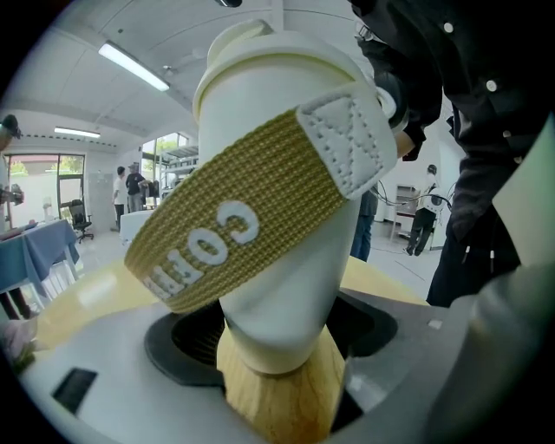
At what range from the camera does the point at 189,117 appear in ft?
7.30

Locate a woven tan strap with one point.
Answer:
(235, 226)
